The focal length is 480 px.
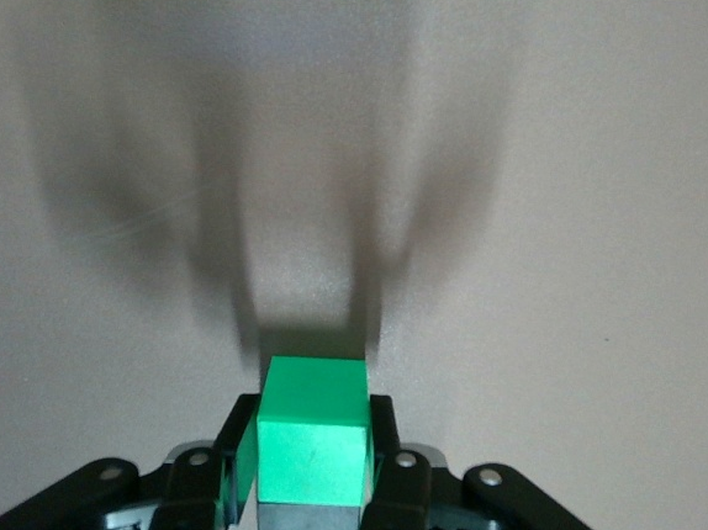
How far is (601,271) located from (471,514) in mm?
101

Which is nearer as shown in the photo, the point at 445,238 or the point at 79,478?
the point at 79,478

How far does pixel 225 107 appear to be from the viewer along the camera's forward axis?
0.141 m

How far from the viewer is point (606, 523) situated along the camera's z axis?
0.218 m

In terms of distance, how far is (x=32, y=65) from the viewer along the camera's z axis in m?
0.134

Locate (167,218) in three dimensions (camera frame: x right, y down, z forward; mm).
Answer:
(-61, -15, 154)

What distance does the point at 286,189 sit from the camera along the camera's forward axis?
5.96 inches

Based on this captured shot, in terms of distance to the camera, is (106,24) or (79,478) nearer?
(79,478)

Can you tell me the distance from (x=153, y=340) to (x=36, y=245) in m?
0.050

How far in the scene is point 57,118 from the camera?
0.140m

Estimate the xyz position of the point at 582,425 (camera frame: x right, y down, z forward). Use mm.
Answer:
(93, 65, 195)

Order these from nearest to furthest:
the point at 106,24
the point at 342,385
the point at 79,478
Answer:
the point at 79,478
the point at 106,24
the point at 342,385

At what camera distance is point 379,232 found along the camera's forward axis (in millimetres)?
158

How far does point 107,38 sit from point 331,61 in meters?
0.063

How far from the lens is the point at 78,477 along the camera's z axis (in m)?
0.106

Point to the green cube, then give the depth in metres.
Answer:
[310, 443], 0.140 metres

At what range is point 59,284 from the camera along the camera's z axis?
161 millimetres
